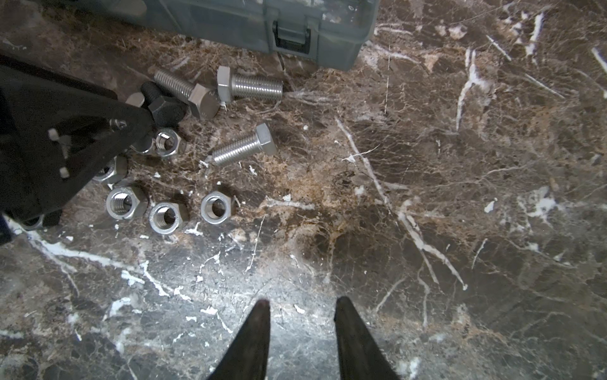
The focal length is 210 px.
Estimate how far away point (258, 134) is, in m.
0.159
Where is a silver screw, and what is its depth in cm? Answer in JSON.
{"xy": [258, 143], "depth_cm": 16.6}
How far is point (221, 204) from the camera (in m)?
0.179
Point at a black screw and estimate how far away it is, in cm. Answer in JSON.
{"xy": [167, 110], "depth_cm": 16.8}
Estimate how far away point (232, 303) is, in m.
0.176
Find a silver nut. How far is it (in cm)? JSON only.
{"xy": [127, 199], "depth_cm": 17.6}
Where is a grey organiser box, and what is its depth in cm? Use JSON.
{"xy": [321, 30], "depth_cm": 14.2}
